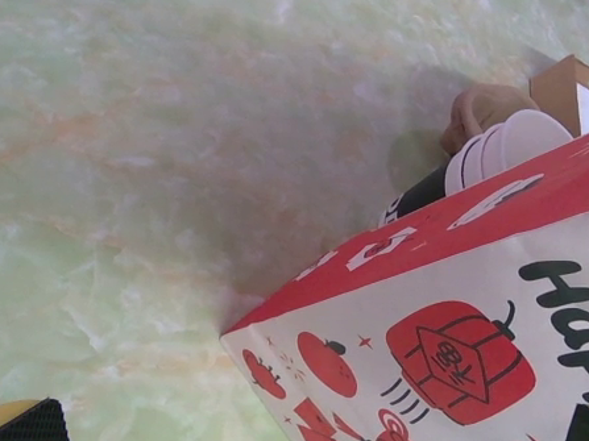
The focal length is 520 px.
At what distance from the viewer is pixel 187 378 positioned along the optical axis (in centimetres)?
32.3

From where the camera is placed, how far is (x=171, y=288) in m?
0.34

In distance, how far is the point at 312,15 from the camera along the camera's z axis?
468 millimetres

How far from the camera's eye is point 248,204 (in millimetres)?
380

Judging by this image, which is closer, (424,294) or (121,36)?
(424,294)

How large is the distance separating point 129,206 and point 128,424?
135mm

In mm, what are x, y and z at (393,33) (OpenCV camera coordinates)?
(98, -184, 511)

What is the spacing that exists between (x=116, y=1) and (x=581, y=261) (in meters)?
0.37

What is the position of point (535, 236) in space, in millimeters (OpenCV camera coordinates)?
(64, 4, 135)

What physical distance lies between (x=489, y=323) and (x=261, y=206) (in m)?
0.24

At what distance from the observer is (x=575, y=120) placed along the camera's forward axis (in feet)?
1.70

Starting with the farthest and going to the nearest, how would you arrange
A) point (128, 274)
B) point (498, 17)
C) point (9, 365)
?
point (498, 17) > point (128, 274) > point (9, 365)

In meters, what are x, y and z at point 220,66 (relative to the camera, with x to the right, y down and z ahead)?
(-0.057, -0.120, 0.407)

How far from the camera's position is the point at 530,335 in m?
0.15

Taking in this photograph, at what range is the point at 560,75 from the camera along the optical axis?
0.55 metres

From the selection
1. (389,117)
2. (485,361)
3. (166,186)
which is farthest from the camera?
(389,117)

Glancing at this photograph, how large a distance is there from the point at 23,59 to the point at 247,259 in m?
0.20

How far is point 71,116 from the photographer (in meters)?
0.34

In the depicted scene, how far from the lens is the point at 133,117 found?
36.1 centimetres

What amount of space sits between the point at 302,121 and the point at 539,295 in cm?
30.9

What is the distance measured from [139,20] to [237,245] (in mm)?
182

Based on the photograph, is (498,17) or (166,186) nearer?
(166,186)

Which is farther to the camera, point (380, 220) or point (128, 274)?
point (380, 220)
